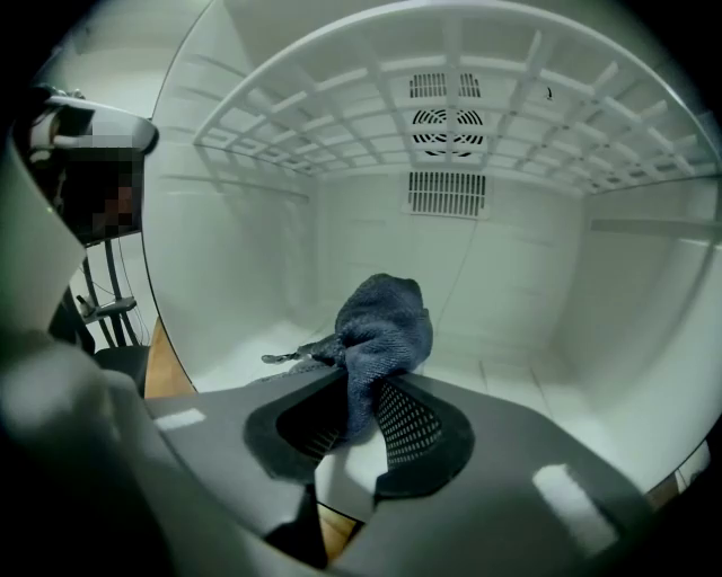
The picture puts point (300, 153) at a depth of 140 mm.
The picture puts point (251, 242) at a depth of 154 mm.
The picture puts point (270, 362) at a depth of 159 mm.
